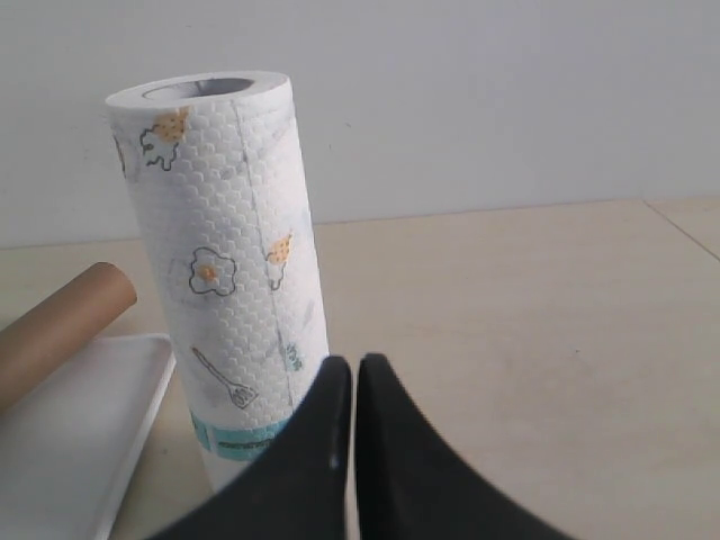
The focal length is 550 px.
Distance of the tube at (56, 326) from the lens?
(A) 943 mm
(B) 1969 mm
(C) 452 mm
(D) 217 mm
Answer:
(C) 452 mm
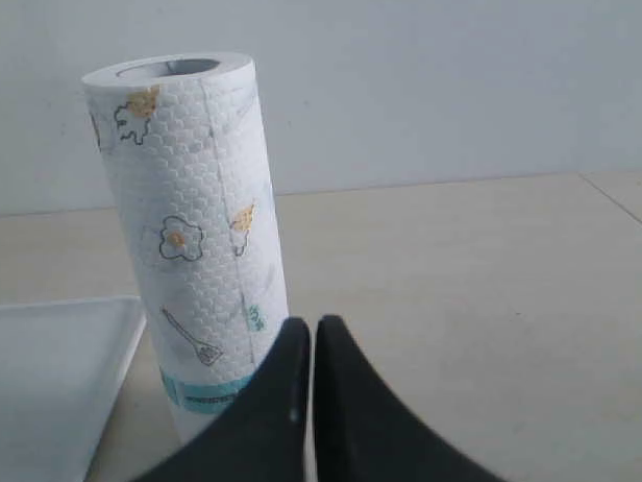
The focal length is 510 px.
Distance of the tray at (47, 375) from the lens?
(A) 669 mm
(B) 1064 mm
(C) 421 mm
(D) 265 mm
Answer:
(C) 421 mm
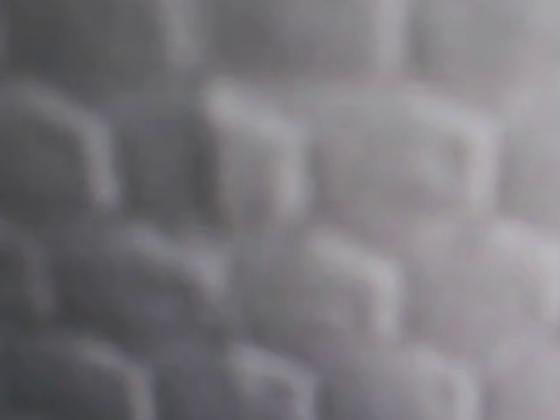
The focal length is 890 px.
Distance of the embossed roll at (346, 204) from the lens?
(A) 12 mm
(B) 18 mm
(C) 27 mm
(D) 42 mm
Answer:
(D) 42 mm
